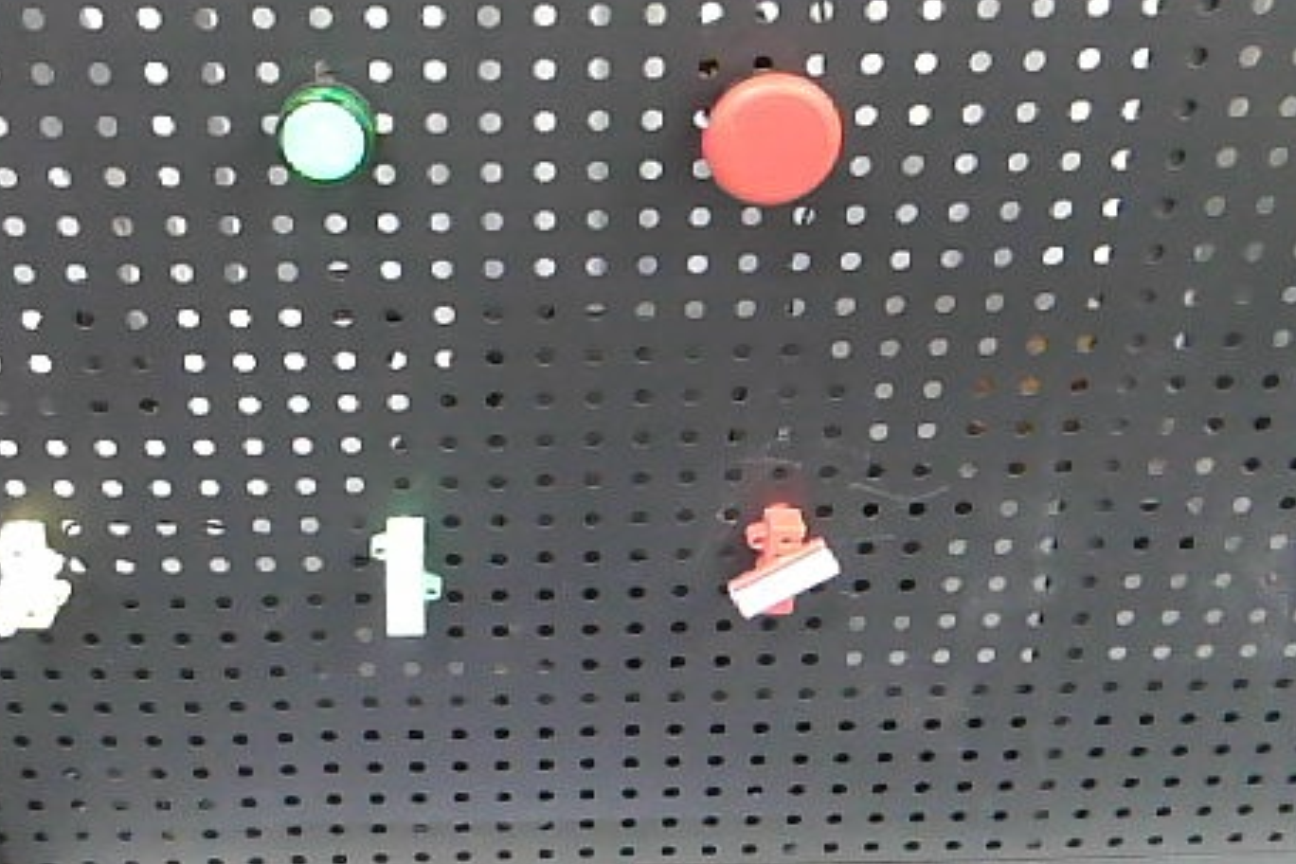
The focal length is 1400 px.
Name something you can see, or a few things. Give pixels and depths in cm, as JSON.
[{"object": "green round push button", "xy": [325, 132], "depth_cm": 39.4}, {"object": "black perforated pegboard panel", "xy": [316, 262], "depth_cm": 42.6}]
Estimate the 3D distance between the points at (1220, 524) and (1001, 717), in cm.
10.7
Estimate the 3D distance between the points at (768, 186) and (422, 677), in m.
0.224
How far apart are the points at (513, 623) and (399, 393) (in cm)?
10.0
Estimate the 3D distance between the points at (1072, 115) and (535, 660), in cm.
25.7
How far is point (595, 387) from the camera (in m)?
0.450
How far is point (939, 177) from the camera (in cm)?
42.1
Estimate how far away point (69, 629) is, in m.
0.491
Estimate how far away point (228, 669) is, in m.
0.498
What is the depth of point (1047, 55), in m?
0.408
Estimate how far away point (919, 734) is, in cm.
52.1
